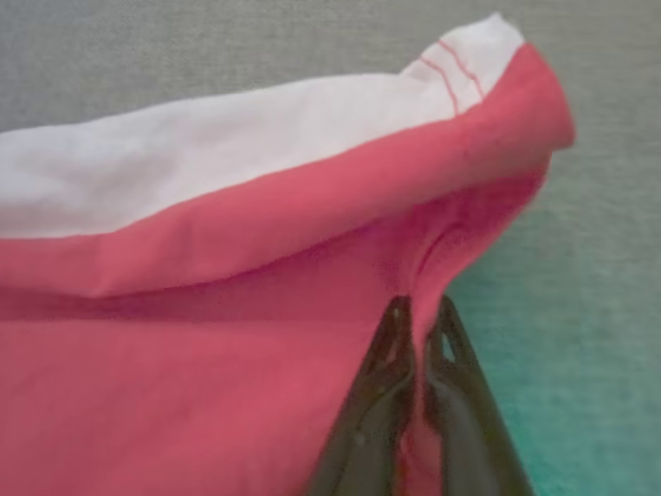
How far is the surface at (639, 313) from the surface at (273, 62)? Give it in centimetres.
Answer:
They're about 13.9 cm apart.
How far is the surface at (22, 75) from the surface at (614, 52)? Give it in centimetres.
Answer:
They're about 20.8 cm apart.
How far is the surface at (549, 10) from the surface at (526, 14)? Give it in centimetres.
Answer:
They're about 0.9 cm apart.
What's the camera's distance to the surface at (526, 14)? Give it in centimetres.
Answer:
Estimated at 14.2 cm.
